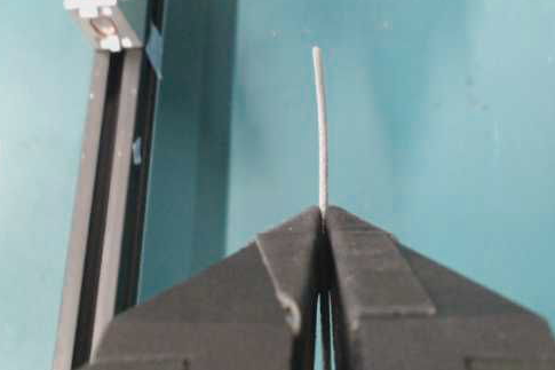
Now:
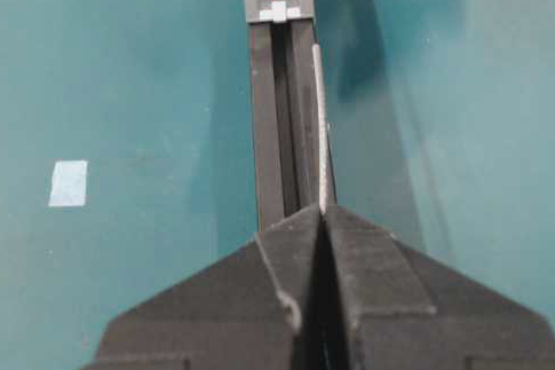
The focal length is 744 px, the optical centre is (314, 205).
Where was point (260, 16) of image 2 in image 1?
[101, 46]
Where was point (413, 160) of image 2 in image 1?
[235, 148]
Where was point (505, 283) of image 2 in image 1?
hidden
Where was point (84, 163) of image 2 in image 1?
out of view
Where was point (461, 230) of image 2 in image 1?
[257, 208]
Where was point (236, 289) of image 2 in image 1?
on the gripper
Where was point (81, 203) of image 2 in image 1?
out of view
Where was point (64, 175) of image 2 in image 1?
out of view
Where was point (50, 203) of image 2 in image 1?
out of view
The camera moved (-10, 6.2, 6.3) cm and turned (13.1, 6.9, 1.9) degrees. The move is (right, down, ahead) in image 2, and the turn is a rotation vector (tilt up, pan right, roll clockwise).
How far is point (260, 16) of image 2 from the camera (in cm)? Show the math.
Match in image 1: (101, 46)
Lens distortion: small
With the camera's turn undone = (101, 46) rotated by (-13.1, -6.9, -1.9) degrees = (3, 224)
Shift in x = 3 − 260 = -257 px
Pixels from centre = 3 − 314 = -311 px
Depth = (focal length × move right − pixels from centre × move ahead) / shift = (744 × (-10) − (-311) × 6.3) / (-257) = (-7440 − (-1959.3)) / (-257) = -5480.7 / (-257) = 21.3 cm
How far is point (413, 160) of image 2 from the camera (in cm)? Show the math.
Match in image 1: (235, 148)
Lens distortion: small
With the camera's turn undone = (235, 148) rotated by (-13.1, -6.9, -1.9) degrees = (142, 324)
Shift in x = 142 − 413 = -271 px
Pixels from centre = 142 − 314 = -172 px
Depth = (focal length × move right − pixels from centre × move ahead) / shift = (744 × (-10) − (-172) × 6.3) / (-271) = (-7440 − (-1083.6)) / (-271) = -6356.4 / (-271) = 23.5 cm
